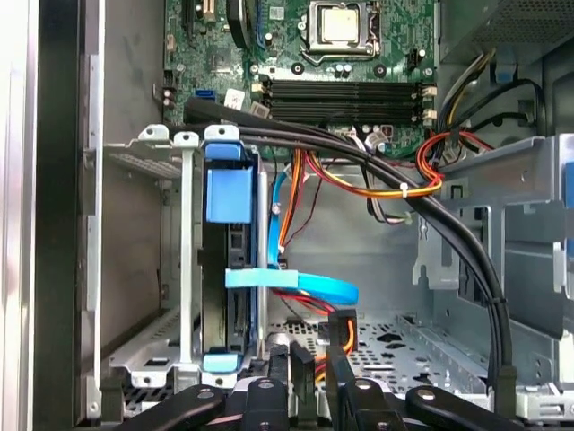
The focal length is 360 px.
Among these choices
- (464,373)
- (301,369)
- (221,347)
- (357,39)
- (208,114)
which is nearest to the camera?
(301,369)

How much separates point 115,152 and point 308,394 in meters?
0.156

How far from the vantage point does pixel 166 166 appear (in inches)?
9.81

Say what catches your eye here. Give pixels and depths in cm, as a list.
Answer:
- drive cage [169, 269]: 33.0 cm

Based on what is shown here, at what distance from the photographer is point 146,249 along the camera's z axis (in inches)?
11.39

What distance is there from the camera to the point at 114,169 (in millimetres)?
234

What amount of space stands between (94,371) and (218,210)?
96mm

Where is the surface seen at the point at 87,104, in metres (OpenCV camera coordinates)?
(-0.095, -0.055, 0.166)

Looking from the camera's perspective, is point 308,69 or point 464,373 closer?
point 464,373

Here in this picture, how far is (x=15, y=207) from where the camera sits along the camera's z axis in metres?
0.333

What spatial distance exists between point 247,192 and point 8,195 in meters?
0.289

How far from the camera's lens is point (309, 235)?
33.6 centimetres

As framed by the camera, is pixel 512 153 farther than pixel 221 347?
Yes

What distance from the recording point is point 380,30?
32.2 cm

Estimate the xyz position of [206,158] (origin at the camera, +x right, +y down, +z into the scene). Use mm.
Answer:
(-41, -31, 180)

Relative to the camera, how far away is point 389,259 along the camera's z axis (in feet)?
1.108

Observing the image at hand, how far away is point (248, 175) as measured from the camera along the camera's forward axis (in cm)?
17.9

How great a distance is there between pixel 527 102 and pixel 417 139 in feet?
0.384
